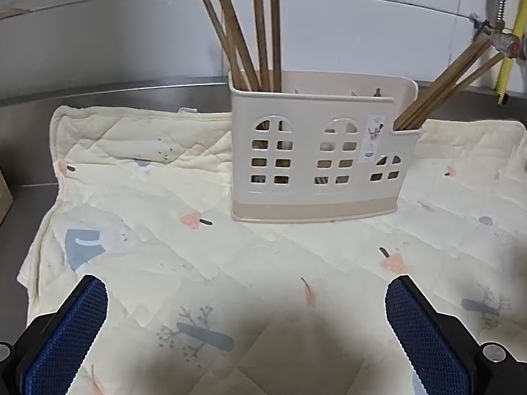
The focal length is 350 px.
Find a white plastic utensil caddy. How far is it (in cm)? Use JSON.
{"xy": [319, 151], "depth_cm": 31.5}
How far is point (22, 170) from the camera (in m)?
0.40
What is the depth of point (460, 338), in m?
0.07
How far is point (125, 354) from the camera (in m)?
0.23
